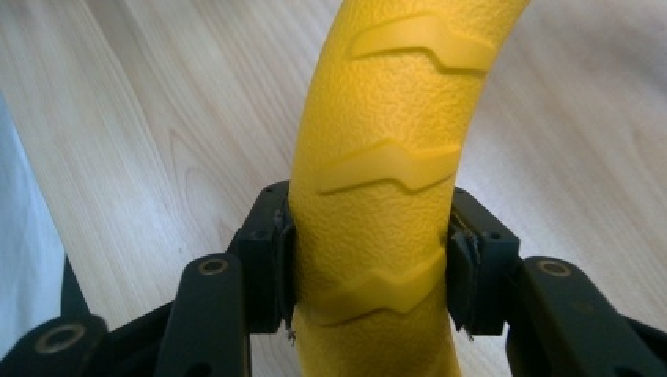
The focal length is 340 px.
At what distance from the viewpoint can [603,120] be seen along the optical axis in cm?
19.2

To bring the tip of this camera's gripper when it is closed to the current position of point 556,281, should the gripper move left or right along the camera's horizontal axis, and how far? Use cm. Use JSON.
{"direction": "right", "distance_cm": 3.3}

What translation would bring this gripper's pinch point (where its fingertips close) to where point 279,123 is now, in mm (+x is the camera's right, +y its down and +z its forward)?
(-43, -48, 106)

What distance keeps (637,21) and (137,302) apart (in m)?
0.344

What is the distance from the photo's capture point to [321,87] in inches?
2.84

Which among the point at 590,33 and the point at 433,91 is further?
the point at 590,33

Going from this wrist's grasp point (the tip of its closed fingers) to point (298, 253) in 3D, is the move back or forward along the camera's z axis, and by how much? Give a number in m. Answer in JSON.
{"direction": "back", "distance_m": 0.032}

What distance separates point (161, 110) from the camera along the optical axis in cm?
23.2

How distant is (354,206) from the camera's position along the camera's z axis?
70mm

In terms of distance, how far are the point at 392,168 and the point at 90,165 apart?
0.243 meters

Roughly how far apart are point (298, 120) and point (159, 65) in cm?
11.1

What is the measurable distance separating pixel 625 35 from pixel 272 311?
25.0 centimetres

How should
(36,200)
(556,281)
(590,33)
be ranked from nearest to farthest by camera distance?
(556,281)
(590,33)
(36,200)

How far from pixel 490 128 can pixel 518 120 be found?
0.055ft

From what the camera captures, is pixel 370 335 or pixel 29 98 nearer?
pixel 370 335

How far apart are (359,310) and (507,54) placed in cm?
19.7

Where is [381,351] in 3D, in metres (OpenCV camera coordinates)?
(0.011, 0.036, 0.075)

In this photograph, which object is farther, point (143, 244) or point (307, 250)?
point (143, 244)

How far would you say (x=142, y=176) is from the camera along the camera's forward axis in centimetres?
22.5

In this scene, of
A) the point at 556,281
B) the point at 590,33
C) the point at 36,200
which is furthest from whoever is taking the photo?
the point at 36,200

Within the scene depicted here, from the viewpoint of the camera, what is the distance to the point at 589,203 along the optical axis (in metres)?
0.186

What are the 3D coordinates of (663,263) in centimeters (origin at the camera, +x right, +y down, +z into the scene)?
(17.1, 3.9, 17.6)

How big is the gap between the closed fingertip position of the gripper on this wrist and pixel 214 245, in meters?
0.131

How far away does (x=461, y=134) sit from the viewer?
0.072 m

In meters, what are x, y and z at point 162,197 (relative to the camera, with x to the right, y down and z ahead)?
(-0.110, 0.006, 0.221)

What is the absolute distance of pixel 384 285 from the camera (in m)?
0.072

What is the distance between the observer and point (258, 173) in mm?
215
